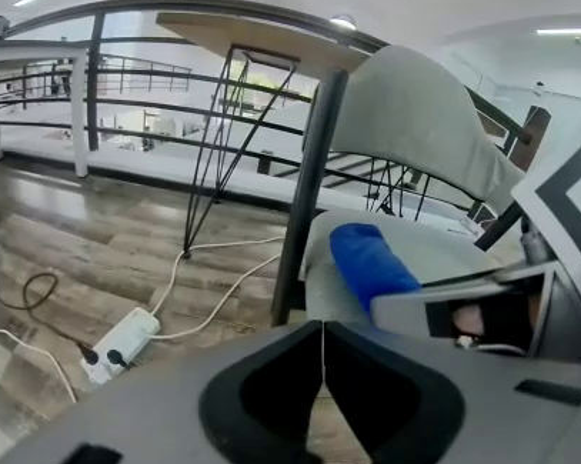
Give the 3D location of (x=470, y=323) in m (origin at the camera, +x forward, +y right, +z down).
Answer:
(0.079, 0.085, 0.046)

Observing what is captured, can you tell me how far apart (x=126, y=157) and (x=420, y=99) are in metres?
1.536

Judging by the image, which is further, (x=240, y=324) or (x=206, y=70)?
(x=206, y=70)

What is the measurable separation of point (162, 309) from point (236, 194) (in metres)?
0.700

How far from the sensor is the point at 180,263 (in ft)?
2.439

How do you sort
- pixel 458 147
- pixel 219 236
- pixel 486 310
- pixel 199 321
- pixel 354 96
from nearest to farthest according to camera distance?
pixel 486 310 < pixel 354 96 < pixel 458 147 < pixel 199 321 < pixel 219 236

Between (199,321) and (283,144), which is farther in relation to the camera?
(283,144)

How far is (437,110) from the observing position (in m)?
0.382

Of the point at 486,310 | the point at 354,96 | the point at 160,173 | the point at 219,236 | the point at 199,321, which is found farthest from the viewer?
the point at 160,173

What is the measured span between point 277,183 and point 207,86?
26.45 inches

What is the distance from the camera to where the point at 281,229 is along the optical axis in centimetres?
106.0

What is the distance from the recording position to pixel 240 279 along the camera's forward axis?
74.3 centimetres

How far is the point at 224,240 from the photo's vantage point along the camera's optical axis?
0.904 m

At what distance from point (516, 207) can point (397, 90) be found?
1.204 feet

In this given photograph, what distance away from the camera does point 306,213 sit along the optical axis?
0.192 meters

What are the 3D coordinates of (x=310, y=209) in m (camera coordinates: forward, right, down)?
(0.192, 0.018, -0.021)

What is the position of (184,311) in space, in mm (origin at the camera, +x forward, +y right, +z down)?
(595, -312, 235)

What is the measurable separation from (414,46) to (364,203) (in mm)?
3585

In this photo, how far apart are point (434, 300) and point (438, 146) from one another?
1.591 ft

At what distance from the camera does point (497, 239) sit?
1.202 feet

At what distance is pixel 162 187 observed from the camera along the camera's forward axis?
1.115 metres

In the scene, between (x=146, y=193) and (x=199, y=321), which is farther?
(x=146, y=193)

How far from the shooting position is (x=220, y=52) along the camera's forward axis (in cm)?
53.3
